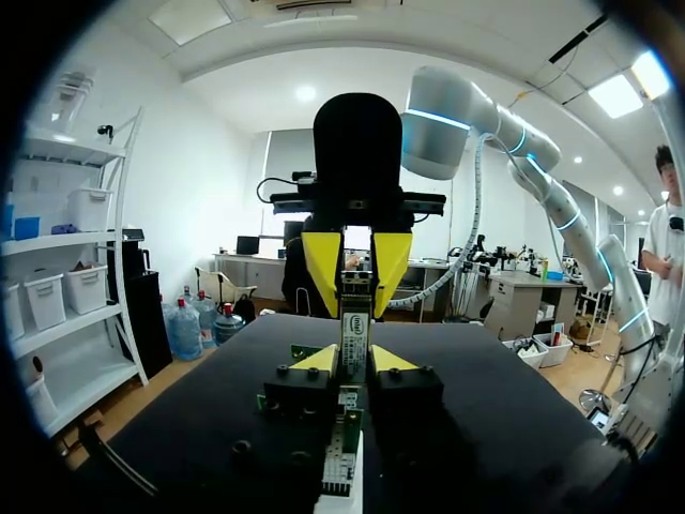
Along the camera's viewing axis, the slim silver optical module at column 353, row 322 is 0.10 m out.
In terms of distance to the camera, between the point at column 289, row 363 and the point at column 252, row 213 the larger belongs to the point at column 252, row 213.
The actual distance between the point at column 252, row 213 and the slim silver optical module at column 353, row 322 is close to 3.39 m.
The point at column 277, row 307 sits 2.92 m from the camera.
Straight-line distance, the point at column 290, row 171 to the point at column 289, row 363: 3.06 m.
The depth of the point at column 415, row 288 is 2.64 m.
